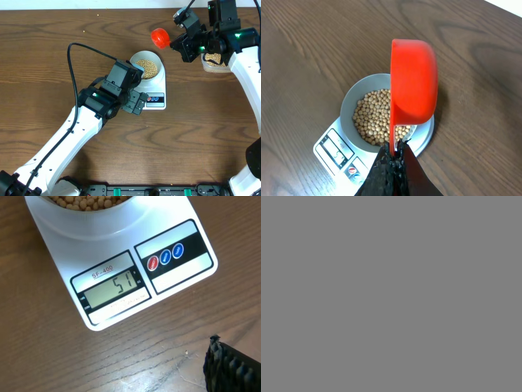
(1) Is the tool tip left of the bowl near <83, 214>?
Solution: No
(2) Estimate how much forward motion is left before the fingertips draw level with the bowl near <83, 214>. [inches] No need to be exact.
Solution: Roughly 5 inches
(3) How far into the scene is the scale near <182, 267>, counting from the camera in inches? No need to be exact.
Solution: Roughly 9 inches
